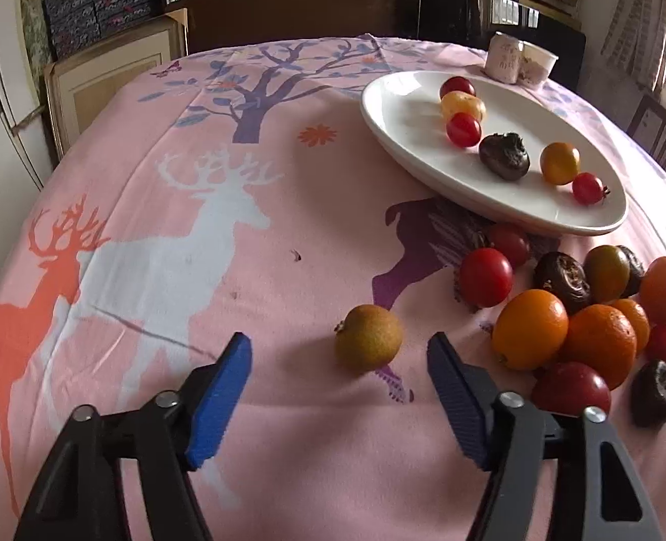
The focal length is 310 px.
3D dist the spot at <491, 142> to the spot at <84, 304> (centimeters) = 31
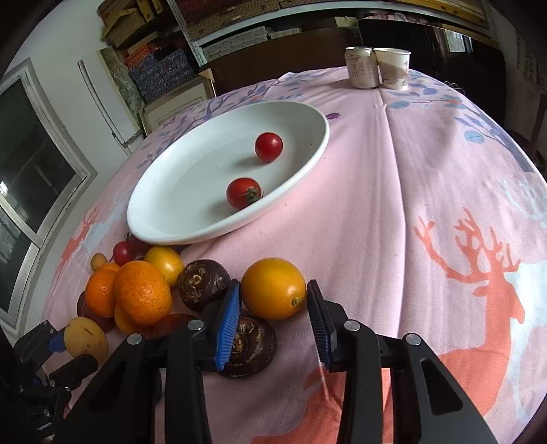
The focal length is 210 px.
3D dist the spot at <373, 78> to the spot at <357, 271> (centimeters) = 40
